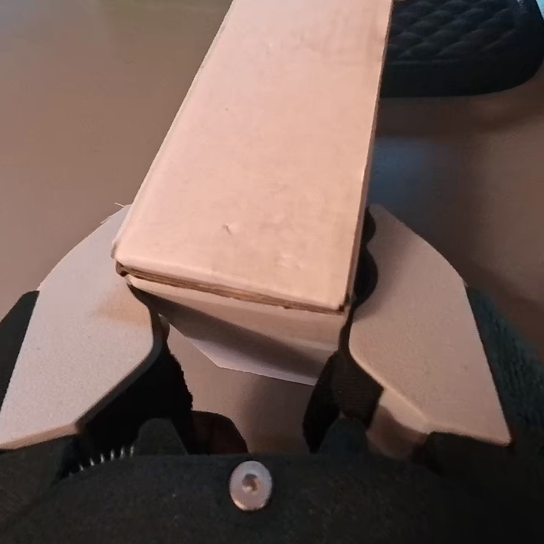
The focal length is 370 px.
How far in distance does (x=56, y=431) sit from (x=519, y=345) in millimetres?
87

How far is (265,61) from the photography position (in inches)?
3.86

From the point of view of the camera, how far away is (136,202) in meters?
0.083

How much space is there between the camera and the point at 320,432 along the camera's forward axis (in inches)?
6.24

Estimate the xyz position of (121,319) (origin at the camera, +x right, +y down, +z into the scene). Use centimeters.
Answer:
(-3.3, 1.0, 8.0)

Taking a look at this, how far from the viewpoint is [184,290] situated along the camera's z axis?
0.081 metres

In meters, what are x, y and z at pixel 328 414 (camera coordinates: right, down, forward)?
(0.022, 0.057, 0.159)

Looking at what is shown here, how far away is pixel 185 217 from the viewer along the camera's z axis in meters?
0.080

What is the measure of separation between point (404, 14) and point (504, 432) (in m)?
0.266

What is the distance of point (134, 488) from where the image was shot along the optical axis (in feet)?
0.170

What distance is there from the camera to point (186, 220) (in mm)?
80

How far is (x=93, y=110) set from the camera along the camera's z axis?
0.254 metres

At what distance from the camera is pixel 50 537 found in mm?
47

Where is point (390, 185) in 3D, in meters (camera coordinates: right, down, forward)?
(0.065, -0.051, 0.205)
